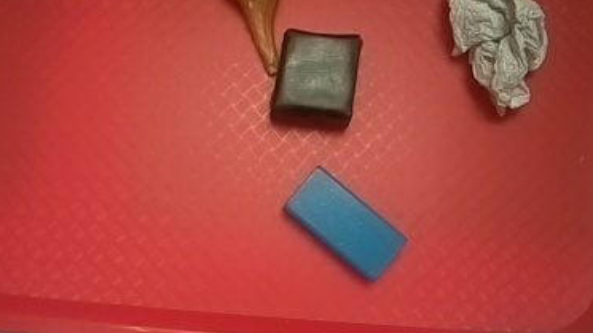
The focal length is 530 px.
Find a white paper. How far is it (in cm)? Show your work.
Position in the image: (496, 24)
Opposite edges: (468, 52), (535, 2)
Apparent span = √((535 − 468)² + (52 − 2)²) = 84 px
True span ≈ 4.3 cm
Distance from the camera = focal length × true span / apparent span = 530 × 4.3 / 84 = 27.1 cm
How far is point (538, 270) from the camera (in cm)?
28.3
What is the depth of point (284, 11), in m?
0.30
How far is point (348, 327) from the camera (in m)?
0.28
